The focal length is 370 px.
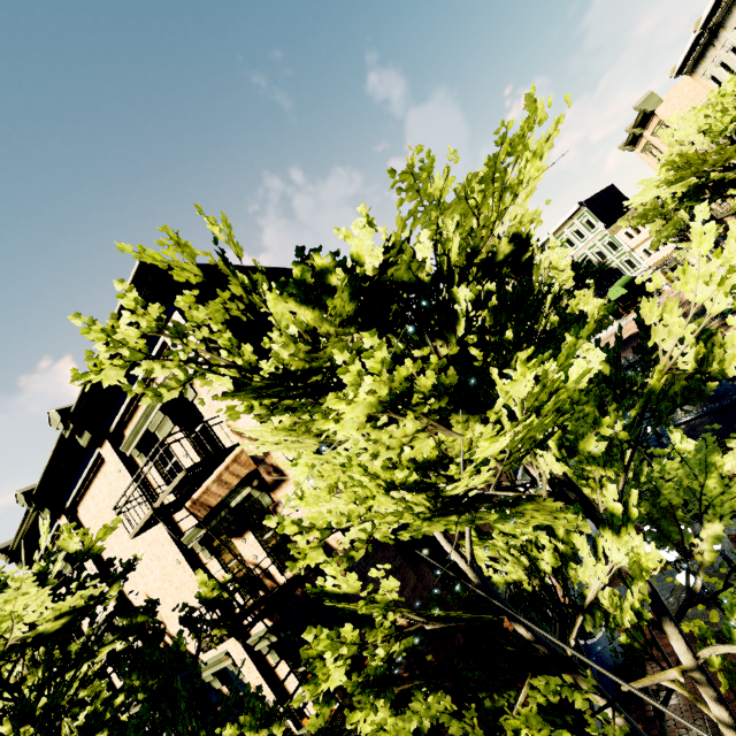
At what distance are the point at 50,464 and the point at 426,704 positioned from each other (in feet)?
41.7

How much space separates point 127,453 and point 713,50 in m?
34.8

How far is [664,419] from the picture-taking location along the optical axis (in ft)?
12.8

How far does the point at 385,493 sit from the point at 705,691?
15.0 ft

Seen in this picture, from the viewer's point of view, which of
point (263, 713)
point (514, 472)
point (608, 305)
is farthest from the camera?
point (608, 305)

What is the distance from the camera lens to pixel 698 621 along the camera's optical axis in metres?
8.88

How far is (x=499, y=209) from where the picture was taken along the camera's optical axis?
13.0 ft

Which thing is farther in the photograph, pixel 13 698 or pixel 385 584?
pixel 13 698

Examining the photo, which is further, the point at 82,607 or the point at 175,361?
the point at 82,607

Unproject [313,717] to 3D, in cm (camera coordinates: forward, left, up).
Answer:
(421, 63, -400)

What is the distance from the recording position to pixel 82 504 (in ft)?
40.6

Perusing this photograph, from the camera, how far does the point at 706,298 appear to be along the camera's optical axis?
2910 mm

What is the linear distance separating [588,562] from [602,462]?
2526mm

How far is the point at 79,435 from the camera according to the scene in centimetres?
1028

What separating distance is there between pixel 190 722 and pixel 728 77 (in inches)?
776

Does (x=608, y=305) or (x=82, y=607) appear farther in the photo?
(x=608, y=305)

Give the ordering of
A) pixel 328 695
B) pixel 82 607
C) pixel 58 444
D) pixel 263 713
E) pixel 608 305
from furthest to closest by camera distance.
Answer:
pixel 608 305, pixel 58 444, pixel 263 713, pixel 82 607, pixel 328 695

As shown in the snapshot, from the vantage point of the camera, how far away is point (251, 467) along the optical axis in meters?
8.09

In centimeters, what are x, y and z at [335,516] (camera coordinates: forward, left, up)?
(447, 40, -181)

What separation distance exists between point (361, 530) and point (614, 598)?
2.68 metres

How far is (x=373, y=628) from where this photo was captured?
4586 mm

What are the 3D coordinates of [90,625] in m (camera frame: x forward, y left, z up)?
(6.38, 4.81, -4.46)

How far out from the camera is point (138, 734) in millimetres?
4695
